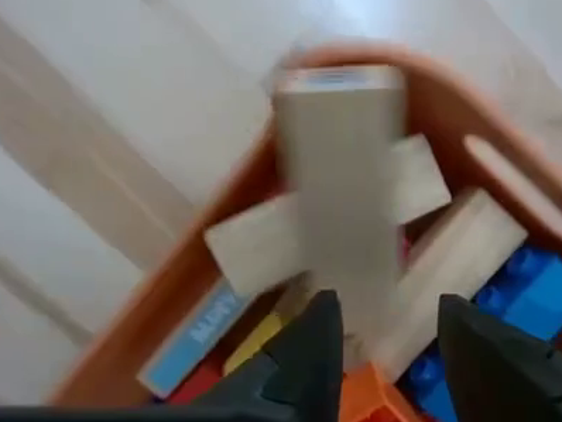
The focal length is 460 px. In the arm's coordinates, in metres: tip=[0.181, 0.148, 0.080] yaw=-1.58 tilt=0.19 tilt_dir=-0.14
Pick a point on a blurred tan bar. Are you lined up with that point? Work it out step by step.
Blurred tan bar: at (342, 174)
Spot straight below the gripper: (384, 279)
Offset right in the image ≈ -0.012 m
Offset up in the image ≈ 0.031 m
Image right, in the arm's axes = (cos(yaw), sin(yaw)) = (cos(-1.58), sin(-1.58)) = (-0.009, -1.000)
Image up, in the arm's axes = (-sin(yaw), cos(yaw)) = (1.000, -0.009)
Move = offset right × image right + offset up × image up = -0.012 × (-0.009, -1.000) + 0.031 × (1.000, -0.009) = (0.031, 0.012) m
Goal = tip + move = (0.181, 0.148) + (0.031, 0.012) = (0.212, 0.160) m
Length of the move = √(0.031² + 0.012²) = 0.033 m
Lined up (within 0.02 m)? 0.033 ≥ 0.02, so no
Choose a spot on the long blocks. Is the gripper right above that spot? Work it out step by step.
Long blocks: at (459, 270)
Spot straight below the gripper: (384, 279)
Offset right in the image ≈ 0.025 m
Offset up in the image ≈ -0.001 m
Image right, in the arm's axes = (cos(yaw), sin(yaw)) = (cos(-1.58), sin(-1.58)) = (-0.009, -1.000)
Image up, in the arm's axes = (-sin(yaw), cos(yaw)) = (1.000, -0.009)
Move = offset right × image right + offset up × image up = 0.025 × (-0.009, -1.000) + (-0.001) × (1.000, -0.009) = (-0.001, -0.025) m
Goal = tip + move = (0.181, 0.148) + (-0.001, -0.025) = (0.180, 0.123) m
Length of the move = √((-0.001)² + (-0.025)²) = 0.025 m
Lined up (within 0.02 m)? 0.025 ≥ 0.02, so no
